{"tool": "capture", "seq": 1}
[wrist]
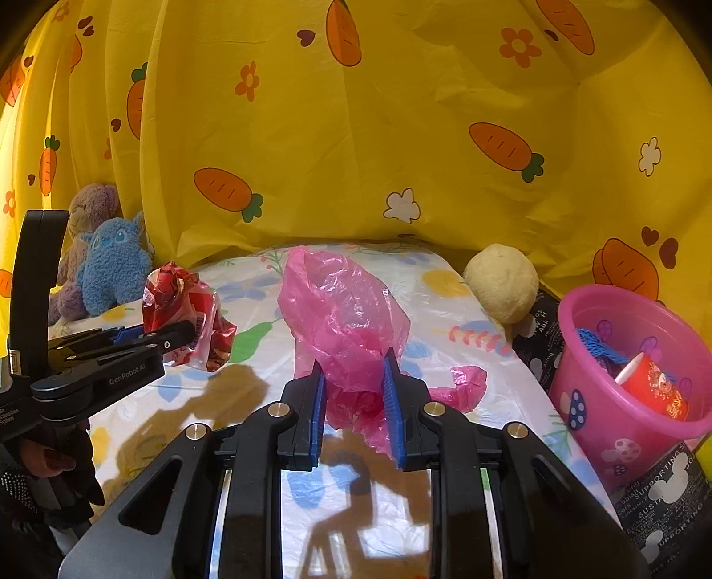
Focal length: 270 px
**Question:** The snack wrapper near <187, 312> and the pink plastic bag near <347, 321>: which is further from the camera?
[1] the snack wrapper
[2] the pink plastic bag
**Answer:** 1

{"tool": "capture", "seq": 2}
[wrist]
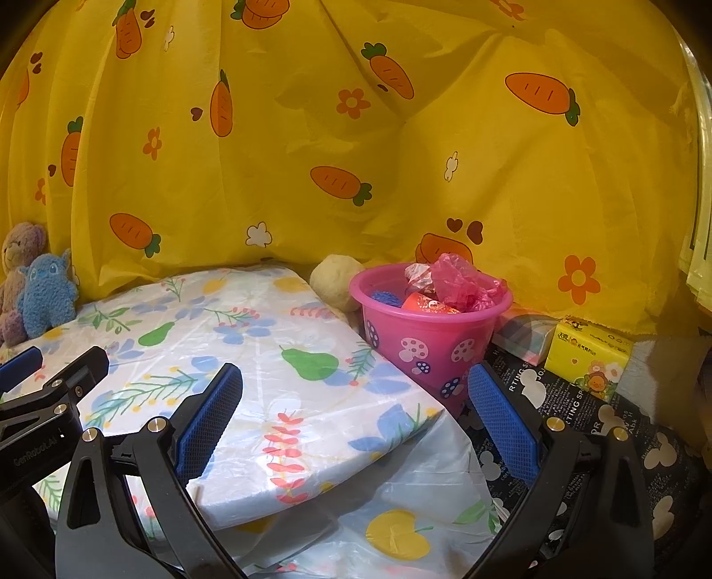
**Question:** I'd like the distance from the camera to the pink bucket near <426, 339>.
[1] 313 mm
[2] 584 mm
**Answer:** 1

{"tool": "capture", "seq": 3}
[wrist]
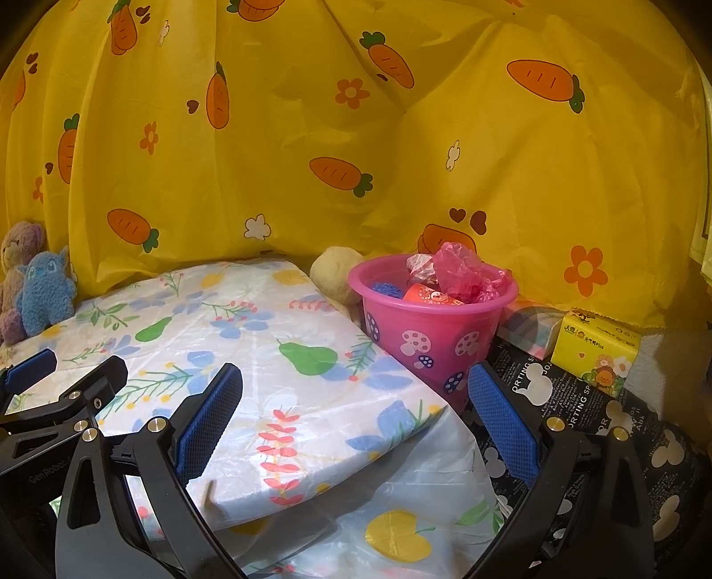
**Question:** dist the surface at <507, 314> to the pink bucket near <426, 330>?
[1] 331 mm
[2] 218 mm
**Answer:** 2

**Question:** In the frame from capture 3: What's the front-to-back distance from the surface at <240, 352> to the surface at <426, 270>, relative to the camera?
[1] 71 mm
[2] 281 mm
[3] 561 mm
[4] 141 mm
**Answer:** 1

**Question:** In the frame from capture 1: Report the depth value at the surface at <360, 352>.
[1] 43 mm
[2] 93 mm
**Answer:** 2

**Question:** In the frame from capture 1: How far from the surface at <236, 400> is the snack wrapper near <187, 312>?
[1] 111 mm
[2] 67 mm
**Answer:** 1

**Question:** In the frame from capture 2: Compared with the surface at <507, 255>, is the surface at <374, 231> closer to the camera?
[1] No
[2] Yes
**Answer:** 1

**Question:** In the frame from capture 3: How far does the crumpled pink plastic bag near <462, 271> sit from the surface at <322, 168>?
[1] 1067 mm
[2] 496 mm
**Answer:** 2

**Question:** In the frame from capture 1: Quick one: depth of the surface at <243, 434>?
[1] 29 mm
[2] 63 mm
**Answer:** 2

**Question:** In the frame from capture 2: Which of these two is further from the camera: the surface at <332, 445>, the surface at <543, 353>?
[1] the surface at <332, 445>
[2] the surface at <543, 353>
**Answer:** 2

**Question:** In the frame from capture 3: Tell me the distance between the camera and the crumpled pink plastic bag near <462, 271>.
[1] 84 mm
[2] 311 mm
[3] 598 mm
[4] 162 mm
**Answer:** 2

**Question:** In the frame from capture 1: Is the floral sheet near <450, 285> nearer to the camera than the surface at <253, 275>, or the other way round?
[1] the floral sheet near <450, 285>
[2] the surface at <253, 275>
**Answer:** 1

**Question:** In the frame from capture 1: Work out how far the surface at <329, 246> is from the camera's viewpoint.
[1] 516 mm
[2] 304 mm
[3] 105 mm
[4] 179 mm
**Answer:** 1

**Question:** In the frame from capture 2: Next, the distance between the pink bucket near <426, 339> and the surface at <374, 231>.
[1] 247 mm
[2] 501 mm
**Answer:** 2

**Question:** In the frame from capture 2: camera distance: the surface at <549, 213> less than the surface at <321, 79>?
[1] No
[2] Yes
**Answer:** 2

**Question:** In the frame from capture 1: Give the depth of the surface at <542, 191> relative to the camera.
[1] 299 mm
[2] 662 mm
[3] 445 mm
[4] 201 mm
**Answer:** 3

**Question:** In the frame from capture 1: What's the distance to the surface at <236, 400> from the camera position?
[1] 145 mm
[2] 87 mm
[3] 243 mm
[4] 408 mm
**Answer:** 3

